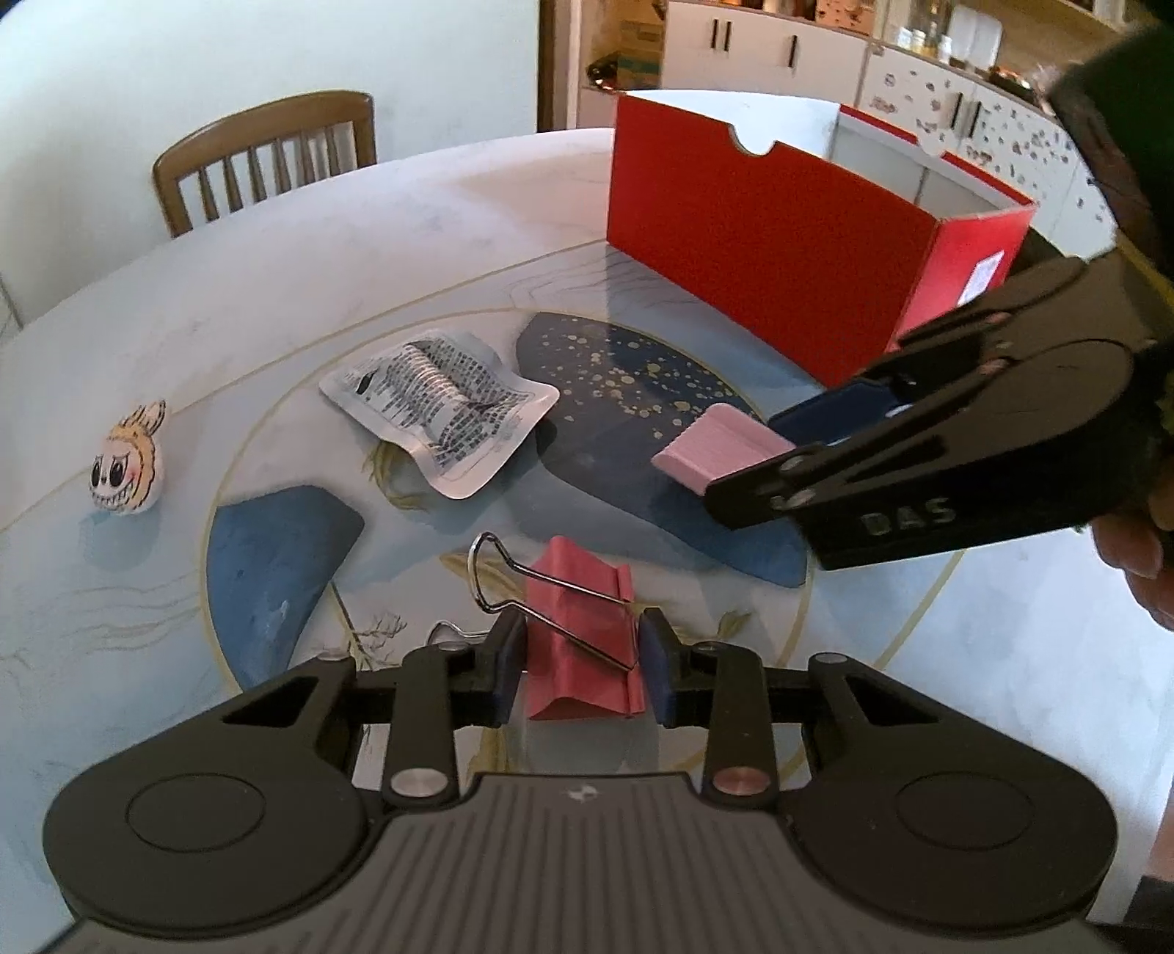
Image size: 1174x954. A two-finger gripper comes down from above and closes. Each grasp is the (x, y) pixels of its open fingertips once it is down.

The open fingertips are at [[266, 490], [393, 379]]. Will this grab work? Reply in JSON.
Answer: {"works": false, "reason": "finger_hits_object"}

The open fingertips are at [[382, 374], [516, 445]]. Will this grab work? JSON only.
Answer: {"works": false, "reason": "too_narrow"}

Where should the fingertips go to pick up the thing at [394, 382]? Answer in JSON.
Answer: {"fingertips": [[398, 494], [524, 370]]}

